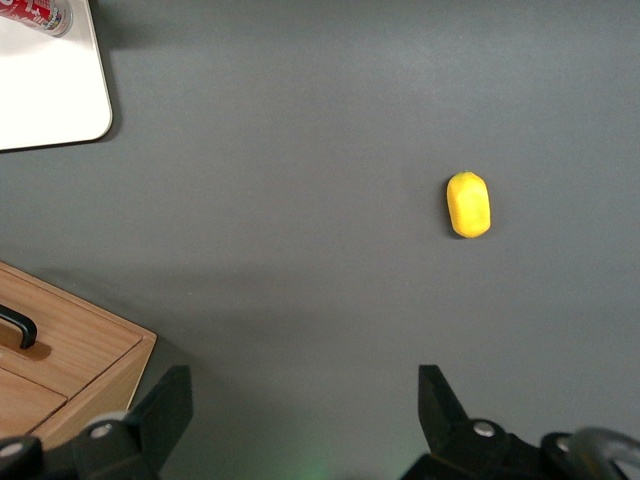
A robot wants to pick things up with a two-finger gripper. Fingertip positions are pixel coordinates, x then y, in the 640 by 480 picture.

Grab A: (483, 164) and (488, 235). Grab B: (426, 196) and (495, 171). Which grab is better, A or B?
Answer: B

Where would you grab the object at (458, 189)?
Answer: [[457, 238], [473, 167]]

